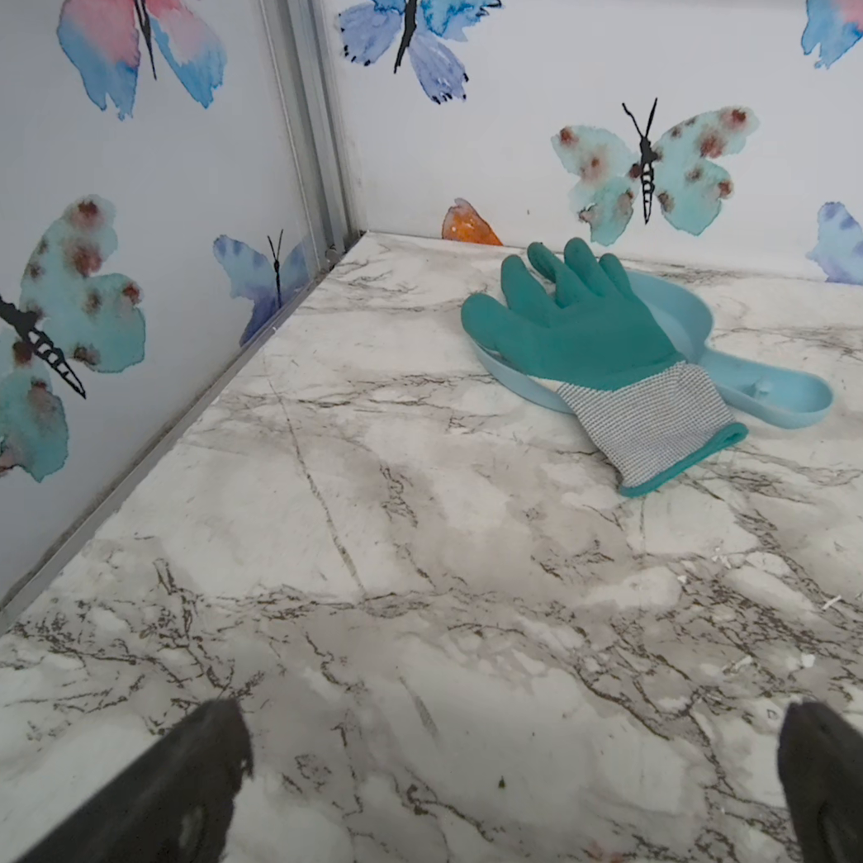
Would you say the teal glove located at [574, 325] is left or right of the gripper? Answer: Right.
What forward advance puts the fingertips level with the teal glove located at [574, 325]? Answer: Approx. 0.25 meters.
